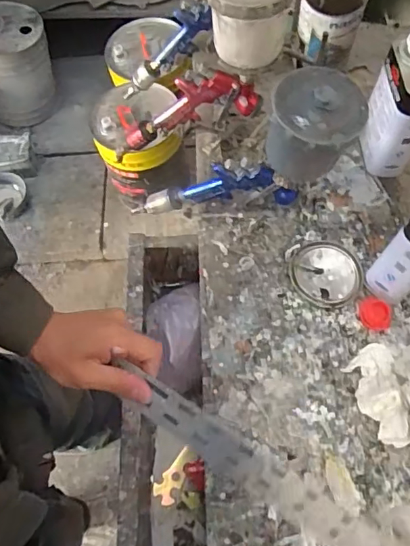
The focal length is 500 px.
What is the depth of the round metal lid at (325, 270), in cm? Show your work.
Edge pixels: (288, 273), (362, 273)
True span ≈ 10.3 cm
Span in pixels = 362 − 288 = 74 px
Distance = focal length × true span / span in pixels = 500 × 10.3 / 74 = 69.6 cm
